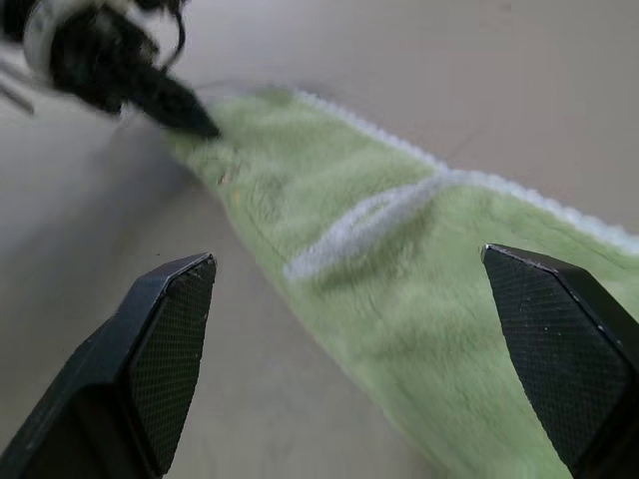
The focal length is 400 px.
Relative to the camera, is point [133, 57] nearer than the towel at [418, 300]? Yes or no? no
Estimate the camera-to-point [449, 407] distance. 14.4 cm
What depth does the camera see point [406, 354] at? 15.7 cm
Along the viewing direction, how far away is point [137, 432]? 6.1 cm
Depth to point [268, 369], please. 17.7 cm
